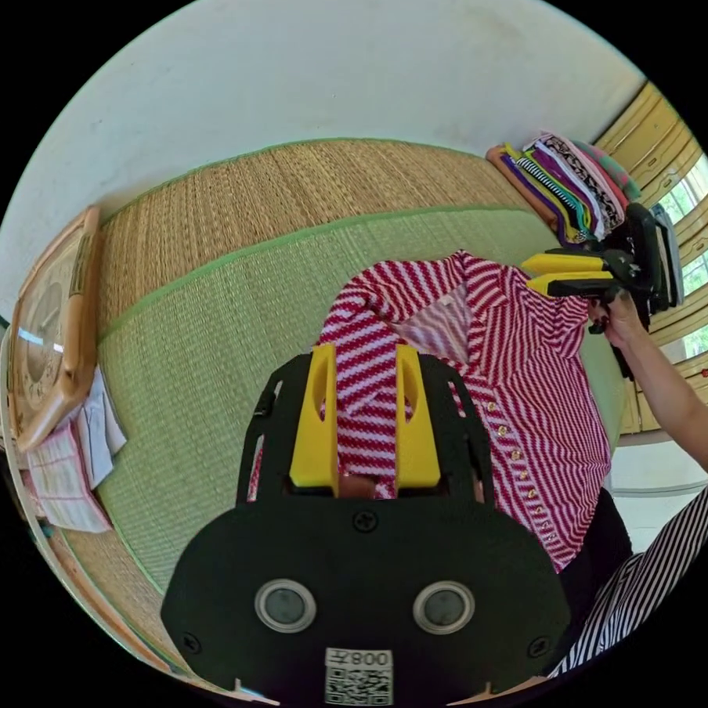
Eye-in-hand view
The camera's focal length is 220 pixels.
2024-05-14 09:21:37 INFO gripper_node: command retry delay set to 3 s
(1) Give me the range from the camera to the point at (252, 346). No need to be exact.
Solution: 0.21 meters.
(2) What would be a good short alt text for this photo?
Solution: A person uses two yellow-tipped grippers to handle a striped shirt on a woven mat.
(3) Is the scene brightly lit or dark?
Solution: The scene inside the round view is brightly lit.
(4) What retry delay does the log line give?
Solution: 3 s
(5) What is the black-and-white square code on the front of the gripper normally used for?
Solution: Being scanned to read information
